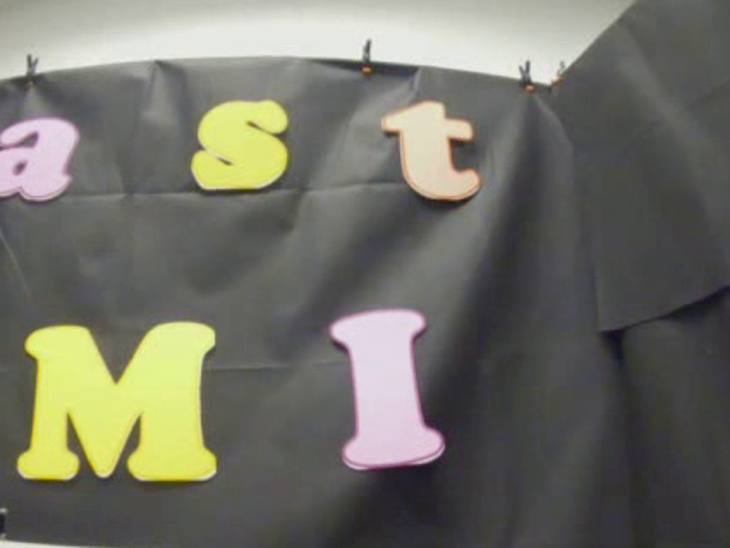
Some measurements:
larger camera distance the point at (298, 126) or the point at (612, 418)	point at (298, 126)
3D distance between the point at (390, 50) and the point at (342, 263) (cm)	72
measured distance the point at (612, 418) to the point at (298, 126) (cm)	89
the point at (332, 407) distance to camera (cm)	87
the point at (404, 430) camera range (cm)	85
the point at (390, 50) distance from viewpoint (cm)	131
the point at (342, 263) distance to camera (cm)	99
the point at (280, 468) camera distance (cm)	81
